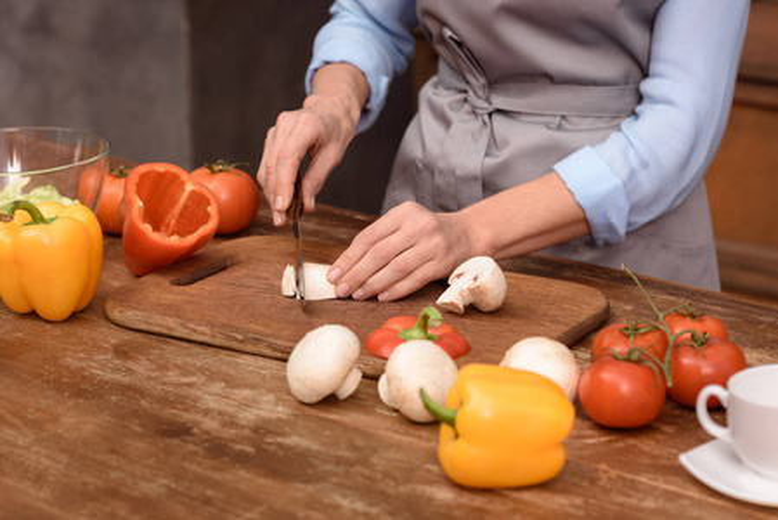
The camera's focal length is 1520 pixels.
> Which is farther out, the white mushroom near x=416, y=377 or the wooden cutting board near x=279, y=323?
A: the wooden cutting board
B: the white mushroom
A
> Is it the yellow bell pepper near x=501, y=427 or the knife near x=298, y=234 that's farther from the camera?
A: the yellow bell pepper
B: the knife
B
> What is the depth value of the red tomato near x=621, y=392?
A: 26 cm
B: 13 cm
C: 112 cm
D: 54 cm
C
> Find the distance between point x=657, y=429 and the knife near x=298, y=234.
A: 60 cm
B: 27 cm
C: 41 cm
C
